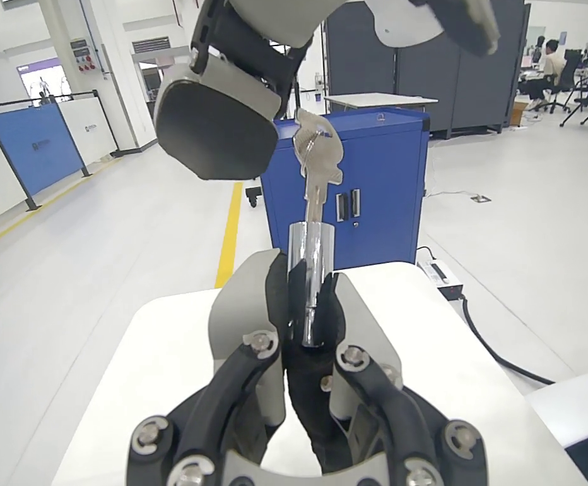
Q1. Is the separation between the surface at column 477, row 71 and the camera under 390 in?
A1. Yes.

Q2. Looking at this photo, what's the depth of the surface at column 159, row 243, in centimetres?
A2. 238.2 cm.

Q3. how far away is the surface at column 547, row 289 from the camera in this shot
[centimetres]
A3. 140.7 cm.

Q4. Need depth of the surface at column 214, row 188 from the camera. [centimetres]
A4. 345.9 cm.

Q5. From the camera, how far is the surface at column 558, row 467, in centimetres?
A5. 26.3 cm.

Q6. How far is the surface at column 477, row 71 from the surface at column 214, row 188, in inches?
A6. 147.1 in.

